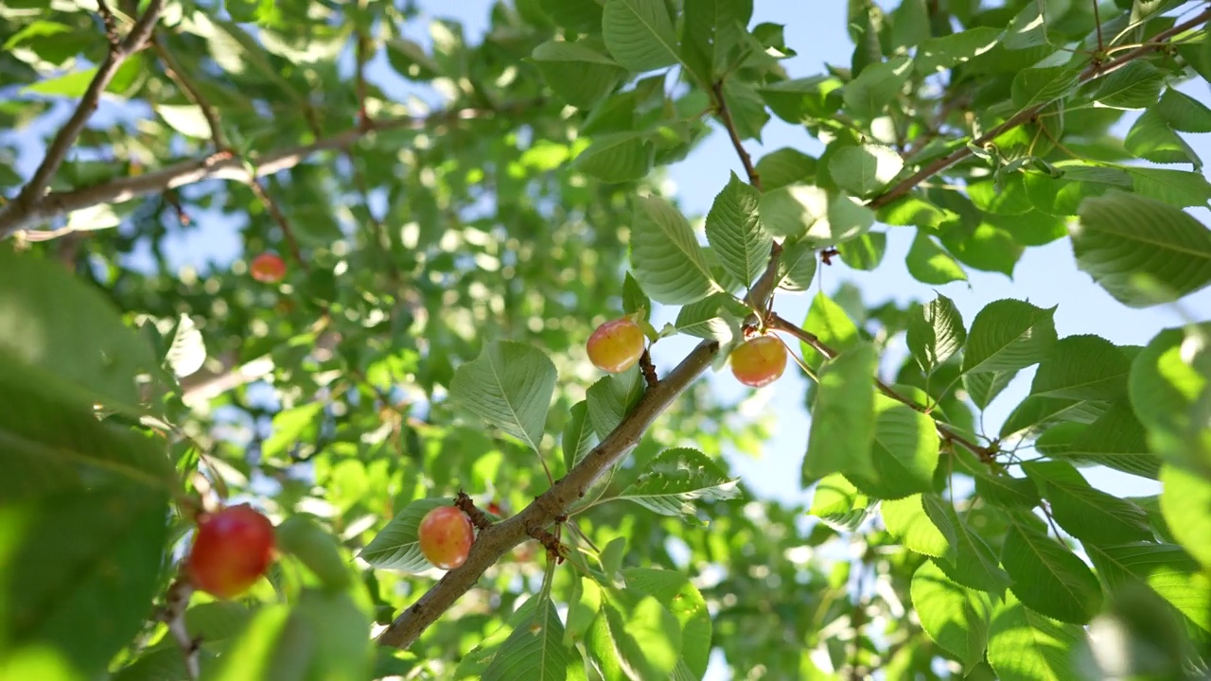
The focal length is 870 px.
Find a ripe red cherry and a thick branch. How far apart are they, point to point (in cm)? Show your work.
Ripe red cherry: at (230, 550), depth ≈ 21.5 cm
Thick branch: at (548, 500), depth ≈ 34.0 cm
Difference in the image plane ≈ 7.1 cm
Depth difference = 34.0 - 21.5 = 12.5 cm
Distance = √(difference in the image plane² + depth difference²) = √(7.1² + 12.5²) = 14.4 cm
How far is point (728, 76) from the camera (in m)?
0.438
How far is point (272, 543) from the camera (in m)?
0.218
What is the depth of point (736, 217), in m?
0.318
